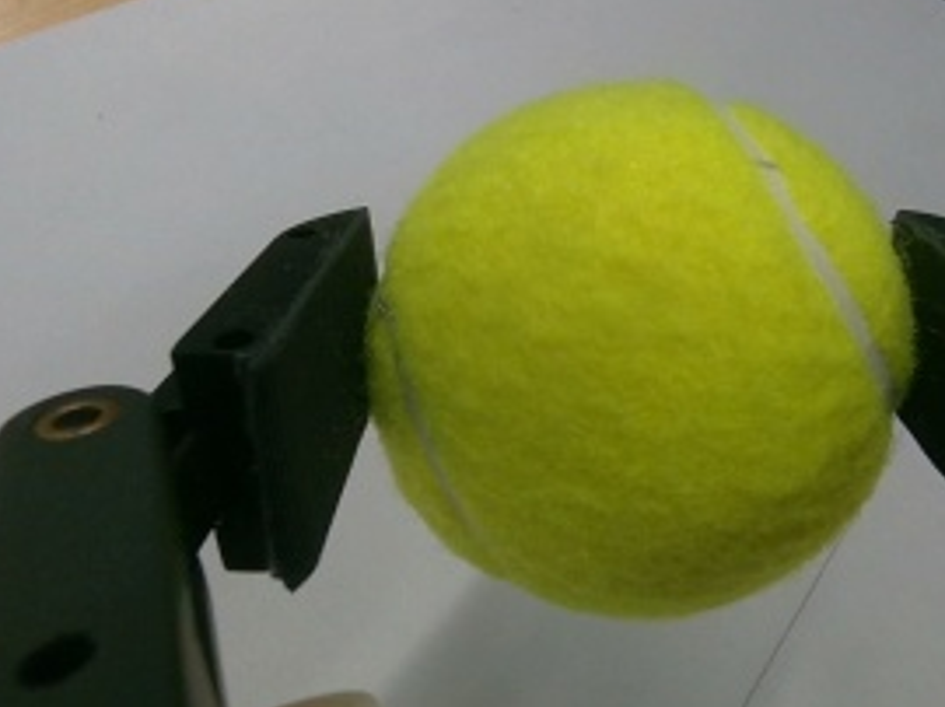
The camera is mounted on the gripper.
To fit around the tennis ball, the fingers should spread 2.5 inches.
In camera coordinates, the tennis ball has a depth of 3.1 inches.
